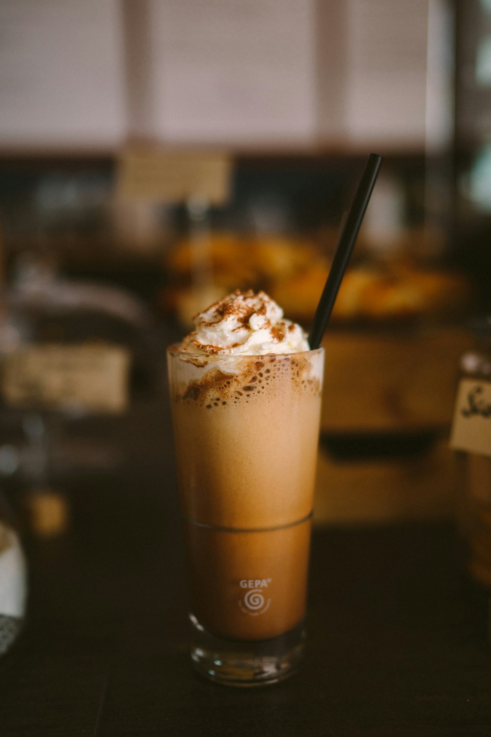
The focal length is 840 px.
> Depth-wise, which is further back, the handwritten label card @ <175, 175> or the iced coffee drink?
handwritten label card
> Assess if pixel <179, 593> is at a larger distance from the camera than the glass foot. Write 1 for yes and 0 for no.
1
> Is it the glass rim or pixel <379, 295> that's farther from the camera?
pixel <379, 295>
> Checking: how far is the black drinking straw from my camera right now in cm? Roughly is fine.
40
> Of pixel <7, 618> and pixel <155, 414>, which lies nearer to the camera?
pixel <7, 618>
